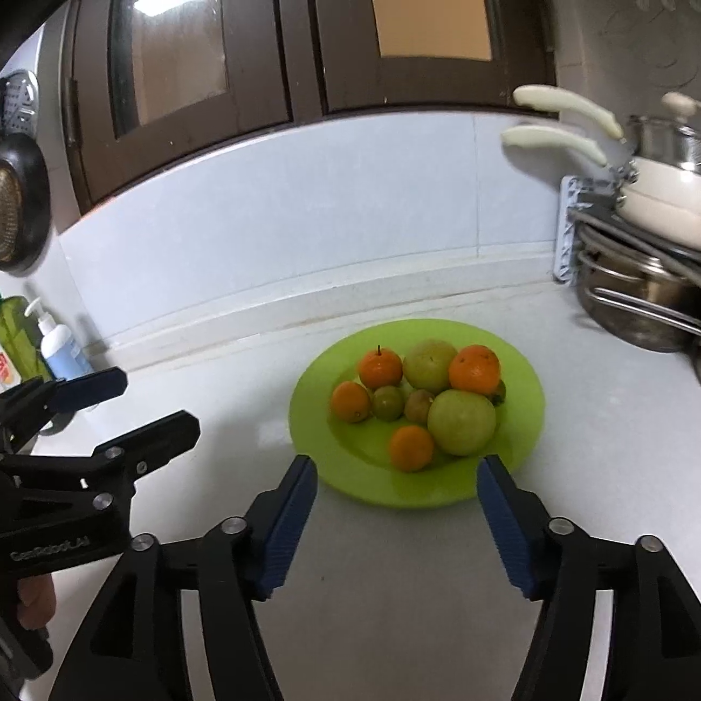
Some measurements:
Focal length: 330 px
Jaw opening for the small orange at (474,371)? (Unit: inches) Approximately 1.5 inches.
